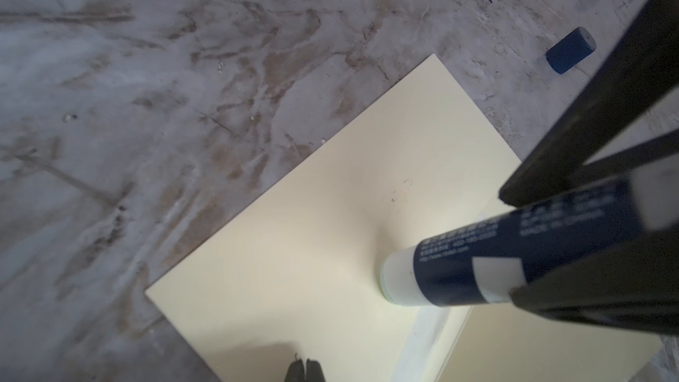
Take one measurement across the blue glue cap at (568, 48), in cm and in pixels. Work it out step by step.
Actual span ~ 2.5 cm
Opposite edges: (562, 39), (579, 62)
Span in pixels = sqrt((579 - 562)**2 + (62 - 39)**2) = 29 px
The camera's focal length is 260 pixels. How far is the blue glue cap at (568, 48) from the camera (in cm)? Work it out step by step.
Depth = focal length * actual span / span in pixels = 260 * 2.5 / 29 = 22.4 cm
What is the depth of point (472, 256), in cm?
8.0
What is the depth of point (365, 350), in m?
0.112
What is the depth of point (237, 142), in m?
0.118
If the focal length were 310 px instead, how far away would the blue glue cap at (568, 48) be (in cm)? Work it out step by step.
Depth = focal length * actual span / span in pixels = 310 * 2.5 / 29 = 26.7 cm
